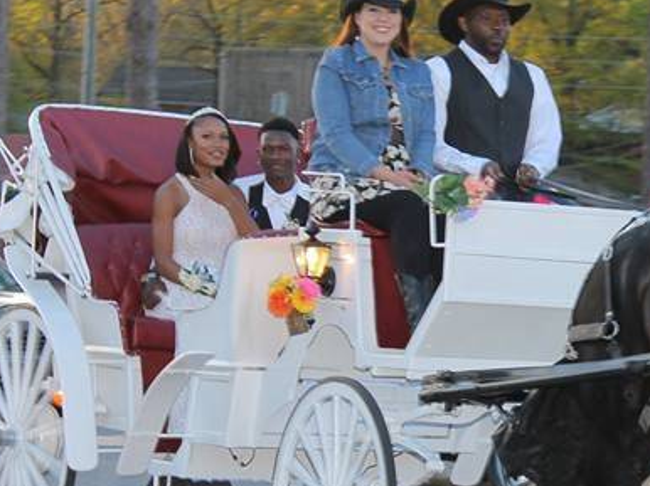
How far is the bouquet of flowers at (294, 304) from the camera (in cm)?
895.7
